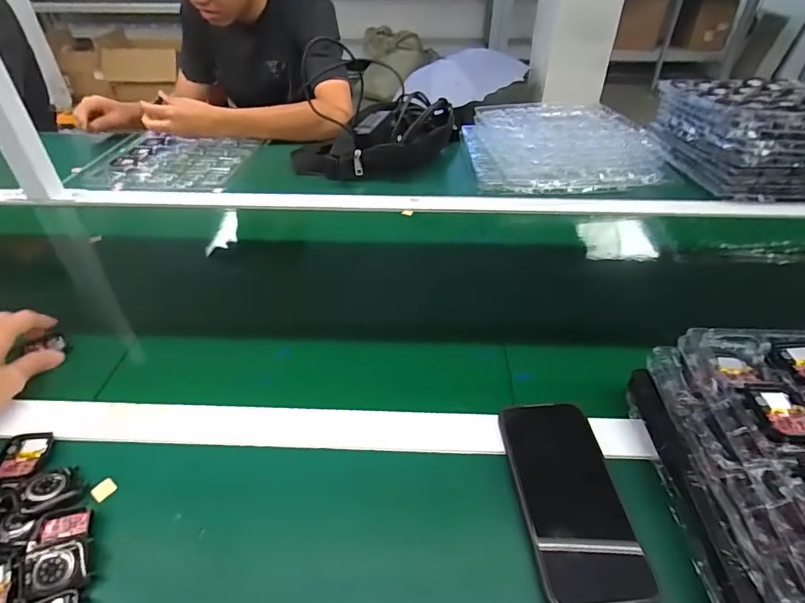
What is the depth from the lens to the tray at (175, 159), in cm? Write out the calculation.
Edges: (65, 184), (262, 142)
Actual size across the view ≈ 38.6 cm
Size in pixels = sqrt((262 - 65)^2 + (184 - 142)^2) = 201 px
Focal length ≈ 470 px
Distance = focal length * actual size / size in pixels = 470 * 38.6 / 201 = 90.3 cm
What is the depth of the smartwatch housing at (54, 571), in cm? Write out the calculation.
Edges: (19, 578), (90, 558)
Actual size across the view ≈ 5.0 cm
Size in pixels = sqrt((90 - 19)^2 + (578 - 558)^2) = 74 px
Distance = focal length * actual size / size in pixels = 470 * 5.0 / 74 = 31.8 cm
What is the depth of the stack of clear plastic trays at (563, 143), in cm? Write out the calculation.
Edges: (468, 151), (665, 151)
Actual size across the view ≈ 37.6 cm
Size in pixels = 665 - 468 = 197 px
Distance = focal length * actual size / size in pixels = 470 * 37.6 / 197 = 89.7 cm
